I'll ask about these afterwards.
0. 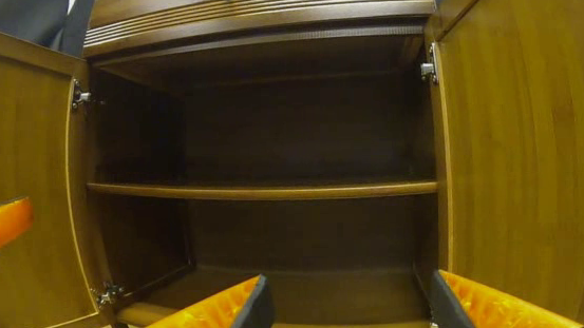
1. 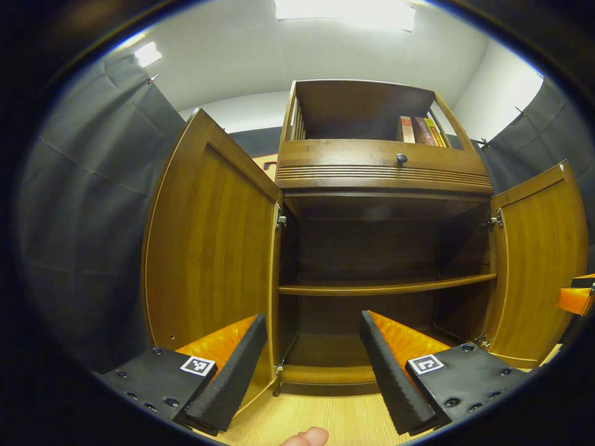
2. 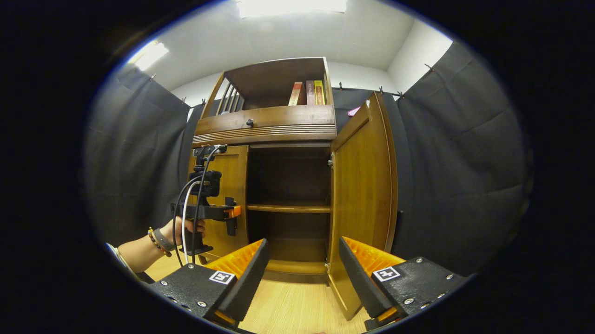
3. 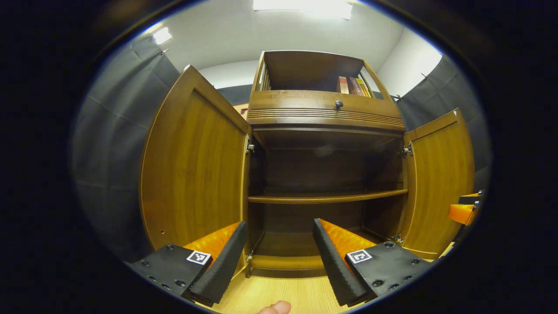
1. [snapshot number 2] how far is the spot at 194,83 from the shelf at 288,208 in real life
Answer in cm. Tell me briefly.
Looks like 307.1 cm.
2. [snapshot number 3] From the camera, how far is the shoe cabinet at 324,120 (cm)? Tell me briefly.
Close to 35.7 cm.
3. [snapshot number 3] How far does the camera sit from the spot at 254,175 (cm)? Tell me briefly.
The camera is 44.2 cm from the spot at 254,175.
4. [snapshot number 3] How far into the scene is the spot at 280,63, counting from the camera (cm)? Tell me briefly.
58.7 cm or so.
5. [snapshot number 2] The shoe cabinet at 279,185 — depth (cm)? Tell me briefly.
Roughly 78.5 cm from the viewpoint.
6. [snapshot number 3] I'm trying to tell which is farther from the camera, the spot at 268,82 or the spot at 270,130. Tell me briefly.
The spot at 268,82, by depth.
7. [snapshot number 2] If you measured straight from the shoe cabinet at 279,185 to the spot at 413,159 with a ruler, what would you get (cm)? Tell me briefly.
It's about 96.6 cm.
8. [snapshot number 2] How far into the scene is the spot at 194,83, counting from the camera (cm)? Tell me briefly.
177.4 cm or so.
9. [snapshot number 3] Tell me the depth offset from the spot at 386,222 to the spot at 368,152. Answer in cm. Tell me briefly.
It's 22.1 cm deeper.
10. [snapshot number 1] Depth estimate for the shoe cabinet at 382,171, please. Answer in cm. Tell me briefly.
Looks like 37.1 cm.
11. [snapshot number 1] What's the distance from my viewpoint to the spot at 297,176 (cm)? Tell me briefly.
Close to 39.9 cm.
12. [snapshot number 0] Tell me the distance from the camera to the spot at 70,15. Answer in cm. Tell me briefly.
Around 113.1 cm.
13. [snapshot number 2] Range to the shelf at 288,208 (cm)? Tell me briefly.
Maybe 44.4 cm.
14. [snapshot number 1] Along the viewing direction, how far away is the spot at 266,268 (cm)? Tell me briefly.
33.7 cm.
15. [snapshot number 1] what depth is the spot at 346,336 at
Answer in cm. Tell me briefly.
60.2 cm from the camera.
